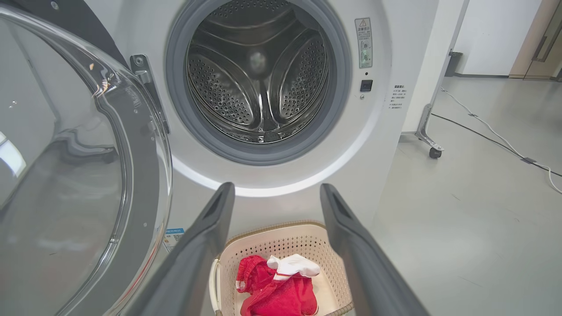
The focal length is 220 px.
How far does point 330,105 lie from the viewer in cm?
40.4

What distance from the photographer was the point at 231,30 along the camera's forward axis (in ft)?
2.026

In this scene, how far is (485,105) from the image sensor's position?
5.665 ft

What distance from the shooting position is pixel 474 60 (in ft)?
8.356

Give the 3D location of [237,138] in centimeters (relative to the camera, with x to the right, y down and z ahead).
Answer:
(-9.3, -3.7, 46.3)

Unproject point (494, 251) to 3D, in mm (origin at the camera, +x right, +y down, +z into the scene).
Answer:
(618, 276, 597)

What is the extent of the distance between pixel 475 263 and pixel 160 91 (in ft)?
2.831

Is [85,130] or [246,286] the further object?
[246,286]

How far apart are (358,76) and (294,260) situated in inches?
14.89

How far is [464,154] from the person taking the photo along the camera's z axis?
1057 mm

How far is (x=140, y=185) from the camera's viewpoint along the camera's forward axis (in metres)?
0.305

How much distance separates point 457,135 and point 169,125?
1.501 meters

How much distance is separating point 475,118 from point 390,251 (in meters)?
1.471

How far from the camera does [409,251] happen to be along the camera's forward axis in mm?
600

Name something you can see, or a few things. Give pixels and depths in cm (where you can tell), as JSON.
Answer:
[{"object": "cable", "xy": [507, 142]}, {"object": "basket", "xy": [285, 238], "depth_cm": 52.3}]

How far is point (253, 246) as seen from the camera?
1.649 ft

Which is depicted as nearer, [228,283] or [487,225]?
[228,283]

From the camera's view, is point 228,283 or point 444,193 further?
point 444,193
